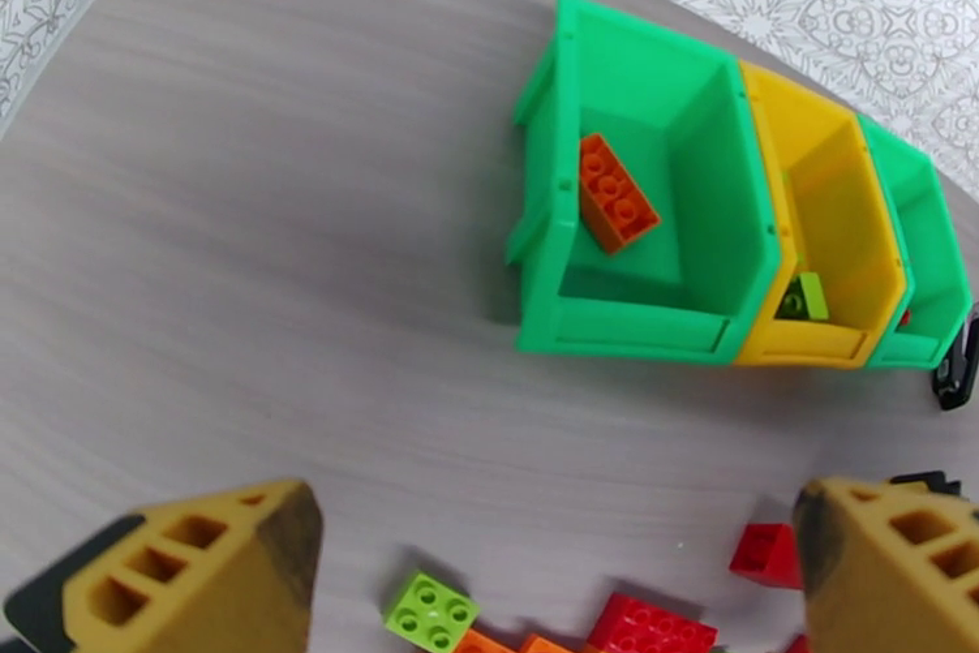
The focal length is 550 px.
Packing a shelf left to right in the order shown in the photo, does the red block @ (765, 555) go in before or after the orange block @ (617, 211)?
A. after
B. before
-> A
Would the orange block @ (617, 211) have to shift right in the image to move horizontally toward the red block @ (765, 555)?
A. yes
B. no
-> A
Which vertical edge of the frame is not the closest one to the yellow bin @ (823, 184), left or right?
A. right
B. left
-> B
